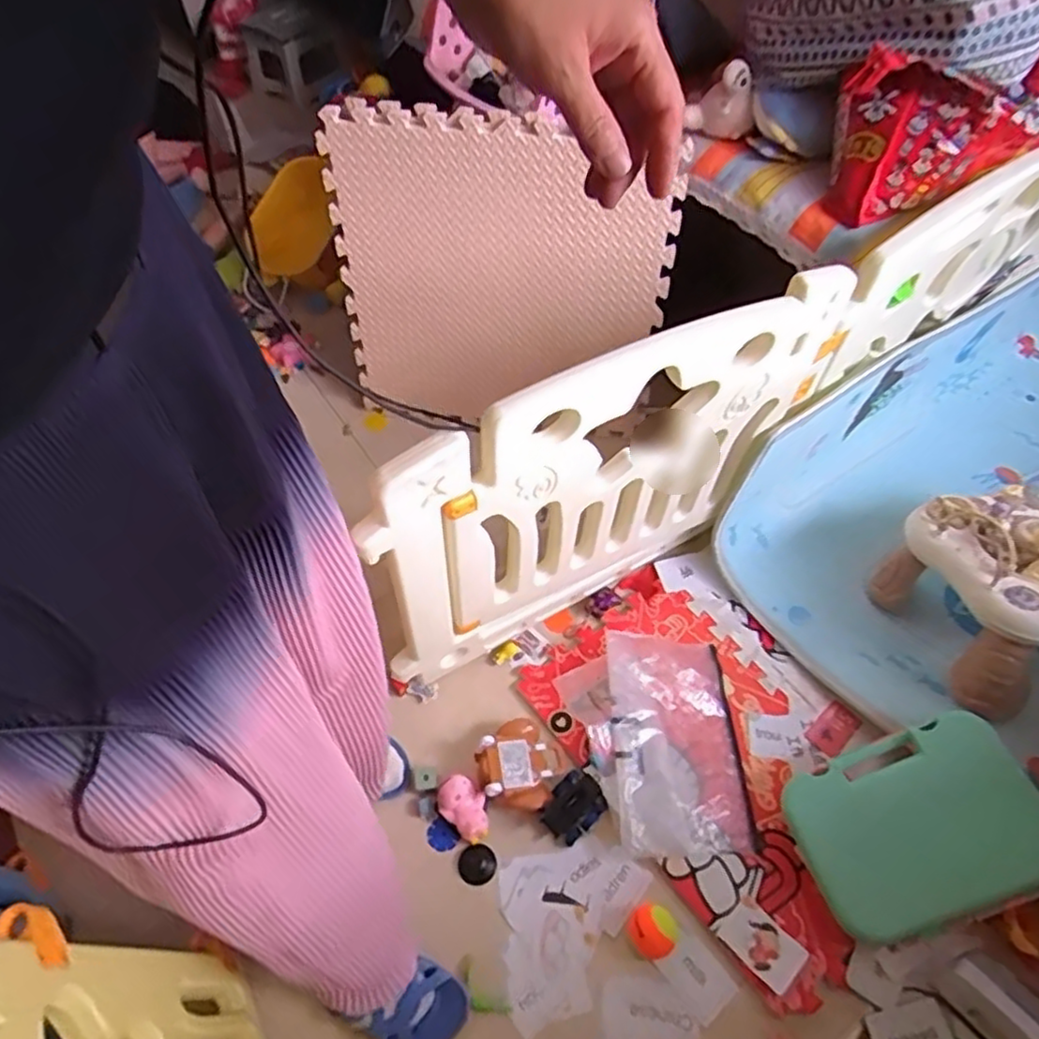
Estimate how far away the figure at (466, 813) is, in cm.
106.6
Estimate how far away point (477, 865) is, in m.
1.034
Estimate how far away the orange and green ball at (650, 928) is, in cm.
97.1
